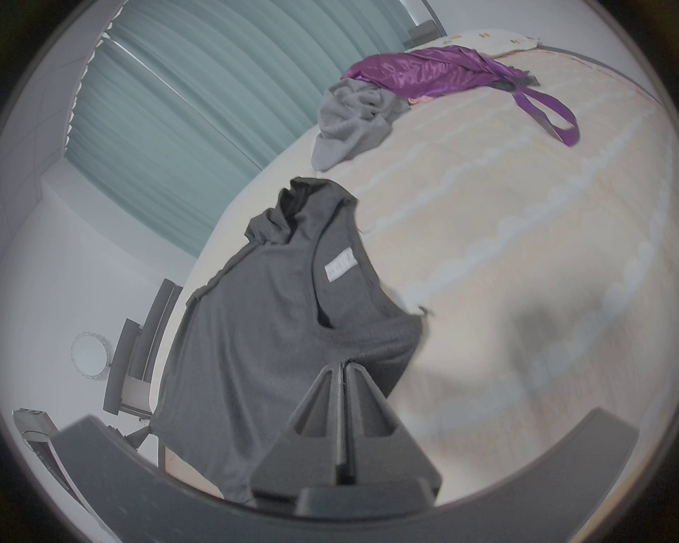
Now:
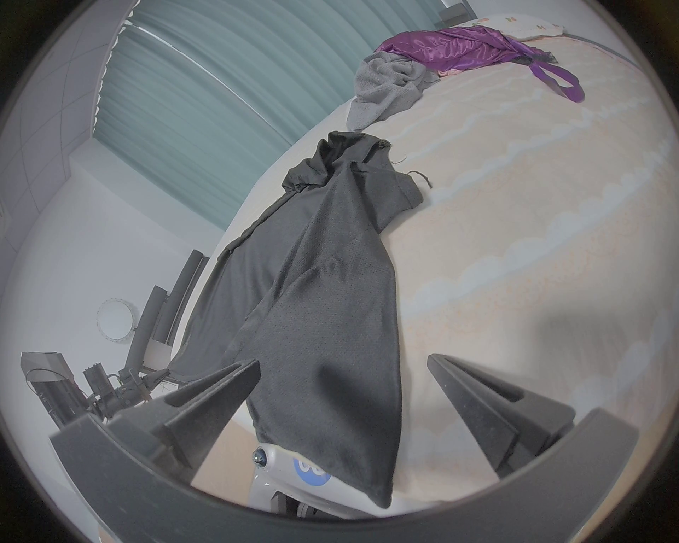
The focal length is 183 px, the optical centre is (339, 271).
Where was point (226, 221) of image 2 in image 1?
[197, 248]
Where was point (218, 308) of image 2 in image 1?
[190, 370]
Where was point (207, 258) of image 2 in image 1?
[179, 288]
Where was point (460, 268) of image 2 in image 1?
[432, 401]
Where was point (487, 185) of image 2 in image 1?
[470, 286]
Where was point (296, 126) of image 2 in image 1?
[265, 150]
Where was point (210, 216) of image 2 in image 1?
[181, 243]
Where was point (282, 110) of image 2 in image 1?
[250, 135]
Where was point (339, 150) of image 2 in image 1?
[302, 199]
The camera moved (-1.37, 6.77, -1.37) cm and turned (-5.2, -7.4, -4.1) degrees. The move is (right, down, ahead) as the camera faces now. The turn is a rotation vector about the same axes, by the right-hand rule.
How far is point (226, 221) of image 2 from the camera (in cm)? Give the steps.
In image 1: (197, 248)
Lens distortion: too large to triangulate
Estimated depth ≈ 219.1 cm
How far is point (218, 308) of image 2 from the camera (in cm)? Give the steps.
In image 1: (190, 370)
Lens distortion: too large to triangulate
Estimated depth ≈ 32.8 cm
